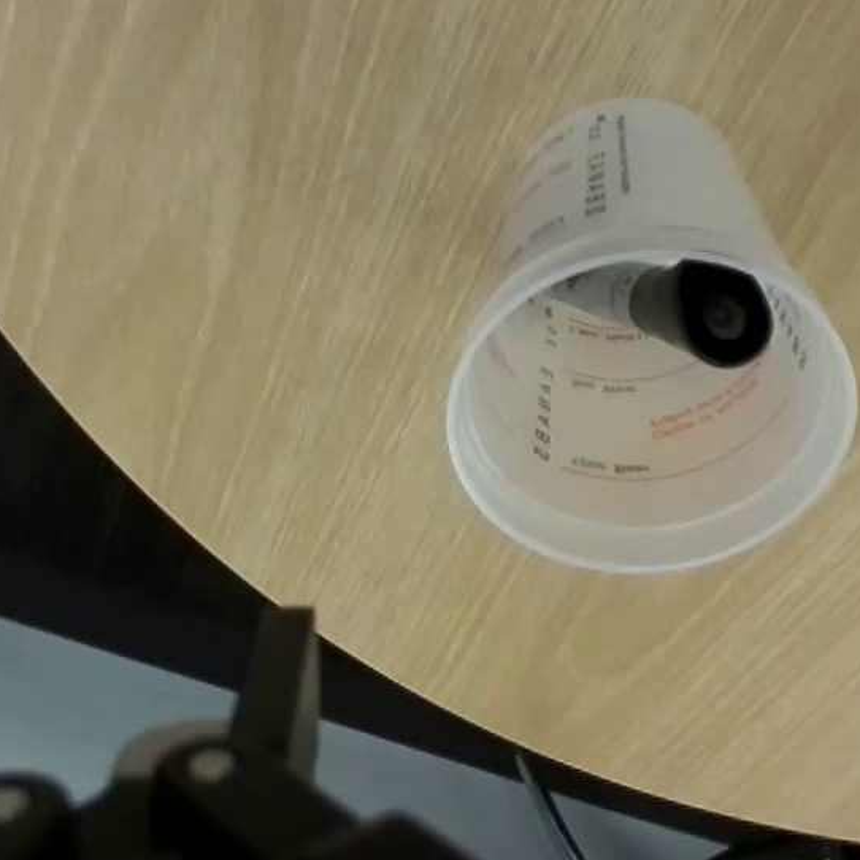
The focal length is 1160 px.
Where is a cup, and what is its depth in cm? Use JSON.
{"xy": [641, 456], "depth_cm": 32.3}
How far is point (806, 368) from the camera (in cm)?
27.4
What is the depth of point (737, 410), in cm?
31.1
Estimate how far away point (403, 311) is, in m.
0.378
